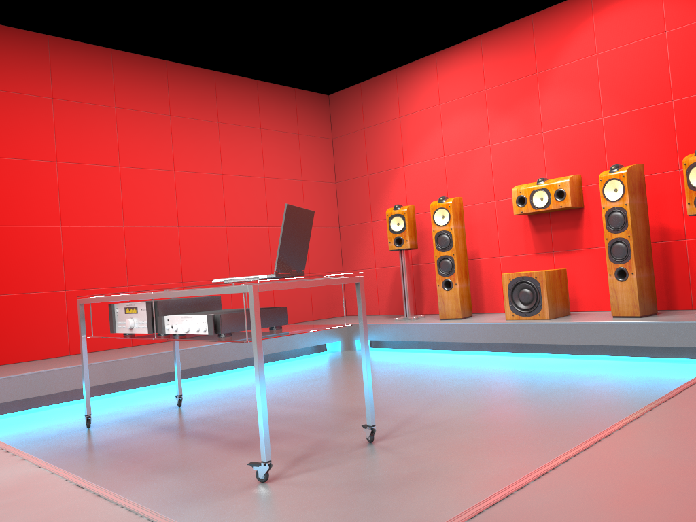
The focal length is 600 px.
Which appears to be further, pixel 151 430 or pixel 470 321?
pixel 470 321

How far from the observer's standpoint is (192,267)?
5.43m

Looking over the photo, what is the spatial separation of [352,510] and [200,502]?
1.67 feet

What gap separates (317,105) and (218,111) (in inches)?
51.9

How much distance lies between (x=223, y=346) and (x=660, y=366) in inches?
119

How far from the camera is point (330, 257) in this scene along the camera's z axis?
6.65m

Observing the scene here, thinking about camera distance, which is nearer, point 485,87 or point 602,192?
point 602,192

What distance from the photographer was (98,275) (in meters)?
4.83

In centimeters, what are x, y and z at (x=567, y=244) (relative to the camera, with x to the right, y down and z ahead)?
(178, -14, 490)

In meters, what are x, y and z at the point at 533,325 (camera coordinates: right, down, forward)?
(1.32, 0.46, 4.28)

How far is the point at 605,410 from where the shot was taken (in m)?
2.64

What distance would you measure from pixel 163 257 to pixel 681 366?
13.1ft

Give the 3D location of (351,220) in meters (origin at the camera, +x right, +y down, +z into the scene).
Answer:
(0.03, -0.45, 6.64)

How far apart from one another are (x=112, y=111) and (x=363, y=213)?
2.70m

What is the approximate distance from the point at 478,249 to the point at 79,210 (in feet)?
11.2

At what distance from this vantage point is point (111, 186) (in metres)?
4.96

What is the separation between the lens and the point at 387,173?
625 cm

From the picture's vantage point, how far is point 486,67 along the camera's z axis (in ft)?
17.6

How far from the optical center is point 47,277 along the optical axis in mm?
4557

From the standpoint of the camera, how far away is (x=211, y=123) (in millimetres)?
5689

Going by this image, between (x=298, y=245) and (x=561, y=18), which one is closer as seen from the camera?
(x=298, y=245)

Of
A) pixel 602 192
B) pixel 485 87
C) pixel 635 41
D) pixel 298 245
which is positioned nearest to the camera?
pixel 298 245

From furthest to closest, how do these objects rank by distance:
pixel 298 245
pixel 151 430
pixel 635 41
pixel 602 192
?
pixel 635 41 > pixel 602 192 > pixel 151 430 > pixel 298 245
